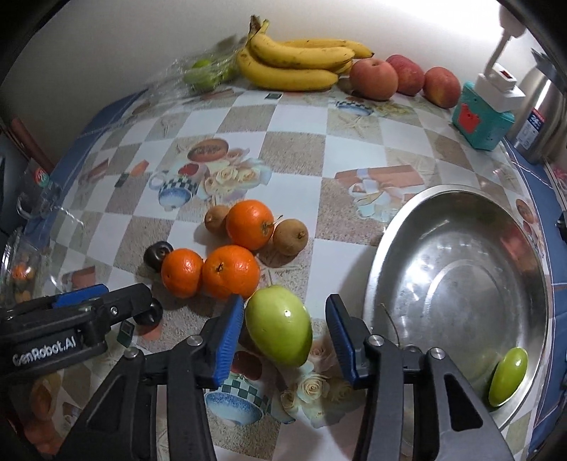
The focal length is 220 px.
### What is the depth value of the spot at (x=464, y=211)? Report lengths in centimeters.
14.9 centimeters.

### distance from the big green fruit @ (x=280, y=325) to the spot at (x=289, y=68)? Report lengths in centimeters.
Close to 32.7 centimeters.

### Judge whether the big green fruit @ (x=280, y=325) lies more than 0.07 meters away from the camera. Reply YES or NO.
YES.

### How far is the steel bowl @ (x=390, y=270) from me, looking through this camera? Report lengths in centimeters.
It's 13.6 centimeters away.

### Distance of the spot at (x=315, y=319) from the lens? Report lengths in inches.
I'd say 5.8 inches.

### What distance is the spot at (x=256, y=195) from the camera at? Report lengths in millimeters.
Maybe 191 millimeters.

